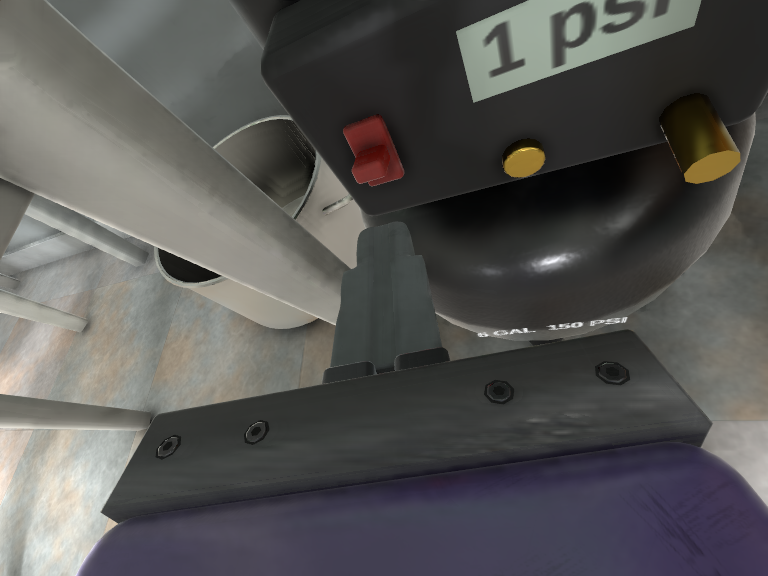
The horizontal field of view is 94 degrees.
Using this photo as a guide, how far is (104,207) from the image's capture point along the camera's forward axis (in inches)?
5.65

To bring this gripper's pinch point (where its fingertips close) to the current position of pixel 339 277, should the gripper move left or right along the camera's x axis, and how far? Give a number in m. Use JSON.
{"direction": "left", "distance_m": 0.033}

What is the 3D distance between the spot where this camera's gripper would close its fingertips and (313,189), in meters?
0.280

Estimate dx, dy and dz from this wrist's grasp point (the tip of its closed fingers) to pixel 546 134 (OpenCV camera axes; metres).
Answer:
(0.067, -0.051, 0.001)

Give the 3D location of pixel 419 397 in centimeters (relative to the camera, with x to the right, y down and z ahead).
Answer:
(0.6, 1.9, 6.2)

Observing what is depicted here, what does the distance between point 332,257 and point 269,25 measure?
0.131 m

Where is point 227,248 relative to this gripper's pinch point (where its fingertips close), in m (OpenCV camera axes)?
(-0.080, -0.005, 0.027)

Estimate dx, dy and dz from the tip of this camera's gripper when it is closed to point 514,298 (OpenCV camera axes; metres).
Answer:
(0.083, 0.021, 0.084)

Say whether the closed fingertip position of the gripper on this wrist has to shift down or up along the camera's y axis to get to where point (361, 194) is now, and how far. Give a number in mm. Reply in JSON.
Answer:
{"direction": "up", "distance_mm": 35}

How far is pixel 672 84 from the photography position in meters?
0.133

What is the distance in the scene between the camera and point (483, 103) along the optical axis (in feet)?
0.467

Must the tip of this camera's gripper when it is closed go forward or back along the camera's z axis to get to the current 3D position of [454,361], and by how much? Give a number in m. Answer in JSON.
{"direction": "back", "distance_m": 0.086}

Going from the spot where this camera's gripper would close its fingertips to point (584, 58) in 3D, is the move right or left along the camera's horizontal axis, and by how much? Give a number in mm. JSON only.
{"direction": "right", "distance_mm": 67}

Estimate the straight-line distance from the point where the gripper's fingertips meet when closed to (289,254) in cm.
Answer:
7.2

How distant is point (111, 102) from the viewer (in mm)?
121

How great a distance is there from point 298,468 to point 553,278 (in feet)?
0.662

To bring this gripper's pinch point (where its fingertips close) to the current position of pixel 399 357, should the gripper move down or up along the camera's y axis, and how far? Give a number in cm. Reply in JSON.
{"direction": "down", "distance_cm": 3.0}

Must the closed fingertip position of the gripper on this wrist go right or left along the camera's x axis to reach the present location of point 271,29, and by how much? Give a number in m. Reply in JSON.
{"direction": "left", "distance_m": 0.047}

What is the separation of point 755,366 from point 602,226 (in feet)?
0.784

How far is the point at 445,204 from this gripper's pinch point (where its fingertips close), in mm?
110
